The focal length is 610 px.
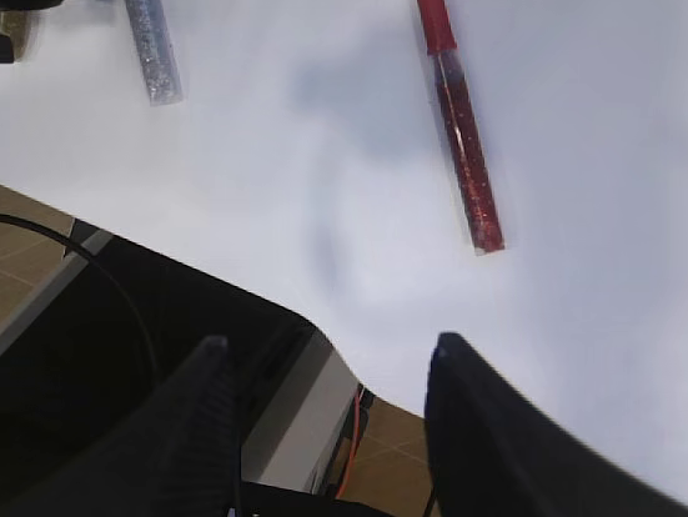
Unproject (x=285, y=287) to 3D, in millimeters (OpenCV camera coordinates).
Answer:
(-31, 15, 320)

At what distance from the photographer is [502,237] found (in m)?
0.30

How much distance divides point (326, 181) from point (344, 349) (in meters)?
0.09

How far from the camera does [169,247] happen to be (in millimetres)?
325

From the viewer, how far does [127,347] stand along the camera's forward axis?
0.61 m

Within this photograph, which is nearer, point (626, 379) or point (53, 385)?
point (626, 379)

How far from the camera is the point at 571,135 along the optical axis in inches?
11.39

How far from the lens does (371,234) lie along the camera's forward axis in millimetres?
309

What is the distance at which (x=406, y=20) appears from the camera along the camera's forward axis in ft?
0.95

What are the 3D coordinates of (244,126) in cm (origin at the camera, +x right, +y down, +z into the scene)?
(-5.1, -6.7, 30.7)

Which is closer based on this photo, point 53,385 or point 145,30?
point 145,30

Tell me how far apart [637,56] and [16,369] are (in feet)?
1.92

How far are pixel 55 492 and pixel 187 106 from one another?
0.866 feet

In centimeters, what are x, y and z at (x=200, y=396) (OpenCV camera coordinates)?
(-2.2, 2.1, 9.4)

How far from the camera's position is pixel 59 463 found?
47.5 cm

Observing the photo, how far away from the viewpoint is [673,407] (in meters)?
0.31

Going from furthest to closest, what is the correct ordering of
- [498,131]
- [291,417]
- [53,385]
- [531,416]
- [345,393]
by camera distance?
[345,393], [291,417], [53,385], [498,131], [531,416]

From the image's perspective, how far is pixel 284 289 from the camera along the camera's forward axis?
0.32m

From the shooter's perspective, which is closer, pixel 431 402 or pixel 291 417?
pixel 431 402

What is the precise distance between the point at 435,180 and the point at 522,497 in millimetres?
240

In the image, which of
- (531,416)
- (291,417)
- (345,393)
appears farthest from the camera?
(345,393)

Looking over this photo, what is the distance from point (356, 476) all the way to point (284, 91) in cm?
107.9

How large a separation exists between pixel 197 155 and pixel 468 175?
137mm
